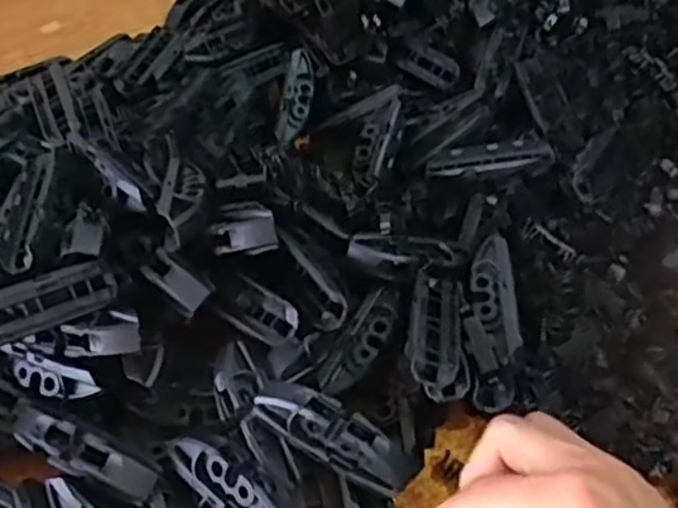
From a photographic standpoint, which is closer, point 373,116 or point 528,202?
point 528,202

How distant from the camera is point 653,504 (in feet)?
0.92

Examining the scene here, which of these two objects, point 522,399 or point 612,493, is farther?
point 522,399

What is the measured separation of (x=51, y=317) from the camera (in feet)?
1.14

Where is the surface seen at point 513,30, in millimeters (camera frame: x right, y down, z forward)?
(117, -150, 526)

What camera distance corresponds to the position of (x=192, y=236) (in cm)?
38.4

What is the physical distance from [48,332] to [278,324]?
0.11 meters

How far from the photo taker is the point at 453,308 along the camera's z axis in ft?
1.20

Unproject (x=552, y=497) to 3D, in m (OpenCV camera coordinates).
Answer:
(0.072, 0.083, 0.264)

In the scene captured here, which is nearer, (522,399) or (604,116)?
(522,399)

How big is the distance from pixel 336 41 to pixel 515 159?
0.582 ft

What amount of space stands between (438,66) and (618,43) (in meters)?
0.12

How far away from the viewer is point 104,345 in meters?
0.34

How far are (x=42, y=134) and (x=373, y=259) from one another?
19.8 centimetres

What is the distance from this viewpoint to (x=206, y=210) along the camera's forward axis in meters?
0.39

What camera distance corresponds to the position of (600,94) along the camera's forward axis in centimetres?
46.8

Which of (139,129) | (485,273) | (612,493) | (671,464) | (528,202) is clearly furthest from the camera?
(139,129)

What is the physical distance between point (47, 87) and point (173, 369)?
189 mm

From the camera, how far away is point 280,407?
334 millimetres

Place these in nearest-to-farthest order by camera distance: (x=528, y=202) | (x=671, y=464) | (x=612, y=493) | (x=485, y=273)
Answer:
1. (x=612, y=493)
2. (x=671, y=464)
3. (x=485, y=273)
4. (x=528, y=202)

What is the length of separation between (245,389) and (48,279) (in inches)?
3.95

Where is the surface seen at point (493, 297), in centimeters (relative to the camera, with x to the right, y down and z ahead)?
(7.4, 2.1, 37.5)

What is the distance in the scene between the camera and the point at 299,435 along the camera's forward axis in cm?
33.2
